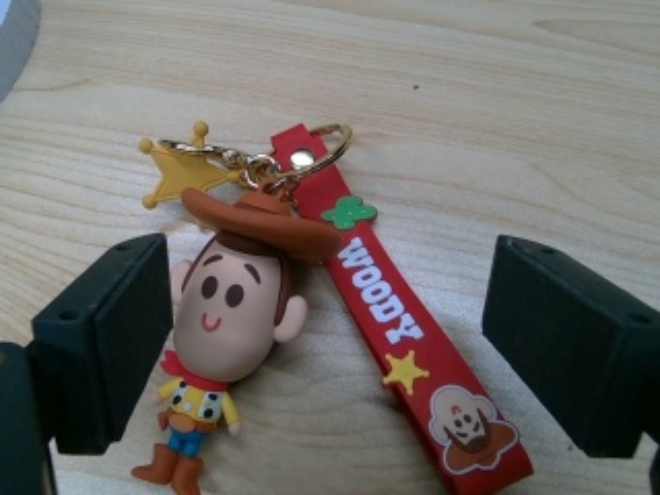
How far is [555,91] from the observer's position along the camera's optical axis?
0.152 m

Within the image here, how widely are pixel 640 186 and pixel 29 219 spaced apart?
185mm

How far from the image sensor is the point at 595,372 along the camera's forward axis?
0.071 metres

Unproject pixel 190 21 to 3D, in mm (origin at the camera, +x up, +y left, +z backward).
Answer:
(89, 55, -173)

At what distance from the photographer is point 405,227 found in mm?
132

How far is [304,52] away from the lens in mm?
163

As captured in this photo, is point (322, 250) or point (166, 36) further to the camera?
point (166, 36)

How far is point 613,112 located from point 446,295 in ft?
0.274

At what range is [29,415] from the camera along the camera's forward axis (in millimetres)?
50

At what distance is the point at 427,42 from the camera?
163 millimetres

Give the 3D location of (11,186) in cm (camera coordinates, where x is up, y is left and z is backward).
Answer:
(2.1, 10.7, -14.2)

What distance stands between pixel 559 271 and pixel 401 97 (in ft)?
0.299

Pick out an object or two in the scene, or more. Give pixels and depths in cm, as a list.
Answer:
- red strap (413, 361): 10.5 cm
- Woody keychain (238, 310): 9.8 cm
- gold star charm (180, 172): 12.6 cm

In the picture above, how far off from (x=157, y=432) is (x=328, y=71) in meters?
0.127

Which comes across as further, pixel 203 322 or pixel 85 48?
pixel 85 48

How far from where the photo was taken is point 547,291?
81 millimetres

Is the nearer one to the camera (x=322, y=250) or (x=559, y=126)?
(x=322, y=250)

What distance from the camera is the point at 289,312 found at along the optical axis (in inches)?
4.13
